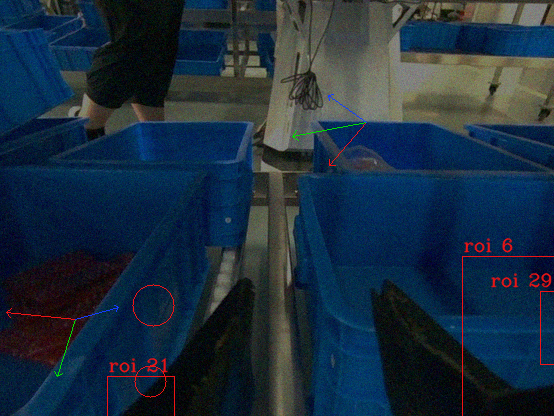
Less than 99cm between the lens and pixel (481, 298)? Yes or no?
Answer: yes
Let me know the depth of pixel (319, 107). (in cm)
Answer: around 130.1cm
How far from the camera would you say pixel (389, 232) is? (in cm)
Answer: around 55.0cm
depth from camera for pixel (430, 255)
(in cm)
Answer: around 56.8cm
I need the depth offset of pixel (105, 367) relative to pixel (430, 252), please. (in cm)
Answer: around -34.4cm
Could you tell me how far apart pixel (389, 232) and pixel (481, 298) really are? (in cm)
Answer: around 16.1cm
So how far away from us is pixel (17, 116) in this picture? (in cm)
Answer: around 69.2cm
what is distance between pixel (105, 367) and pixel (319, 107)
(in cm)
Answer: around 121.3cm
